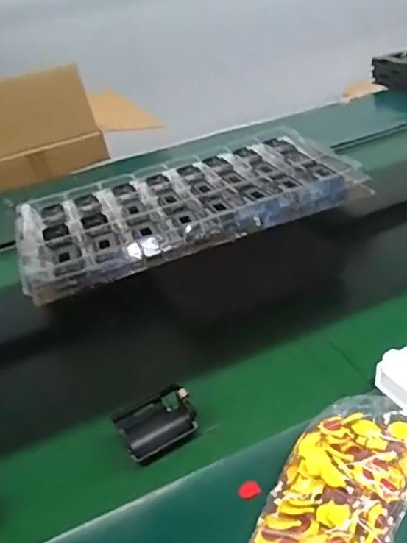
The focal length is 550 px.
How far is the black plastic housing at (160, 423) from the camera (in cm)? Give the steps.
Opposite edges: (124, 443), (194, 406)
True size ≈ 7.5 cm
Size in pixels = √((194 − 124)² + (443 − 406)²) = 79 px
Distance from the camera = focal length × true size ÷ size in pixels = 550 × 7.5 ÷ 79 = 52.2 cm
